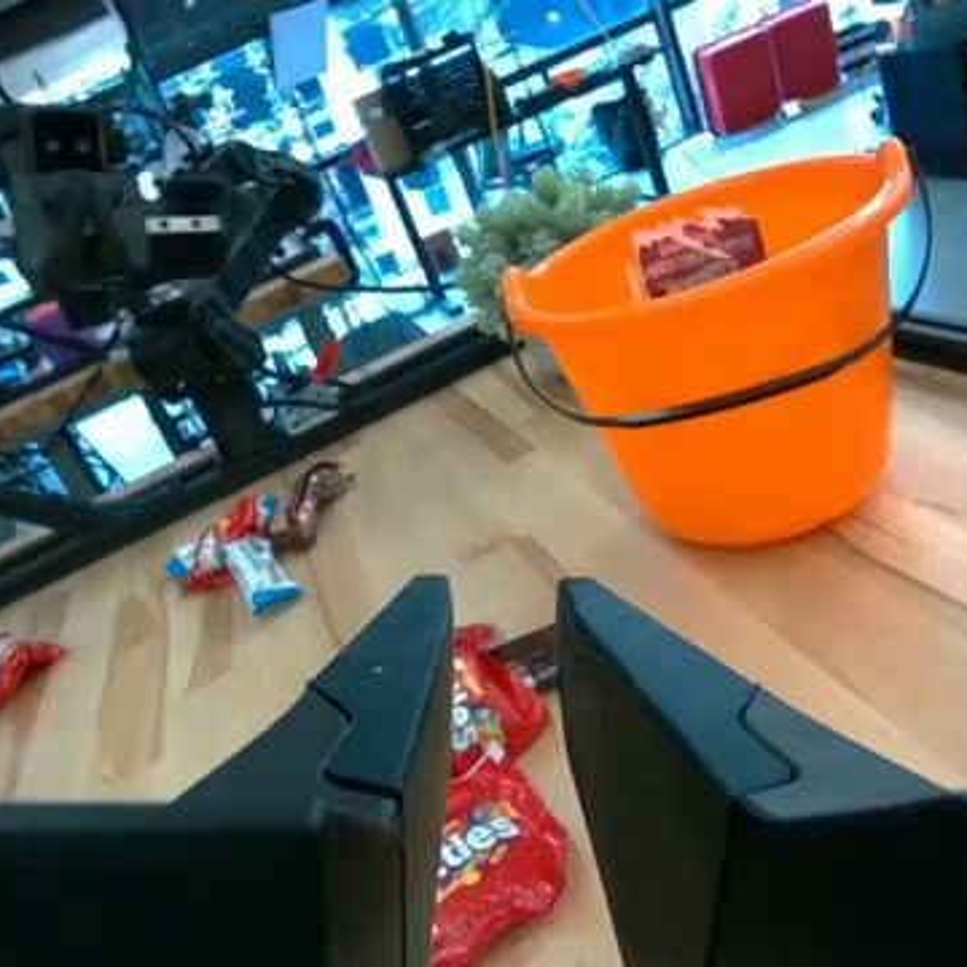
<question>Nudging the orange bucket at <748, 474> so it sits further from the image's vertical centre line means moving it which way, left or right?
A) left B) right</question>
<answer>B</answer>
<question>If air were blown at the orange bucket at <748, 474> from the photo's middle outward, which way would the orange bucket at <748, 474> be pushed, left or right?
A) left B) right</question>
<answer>B</answer>
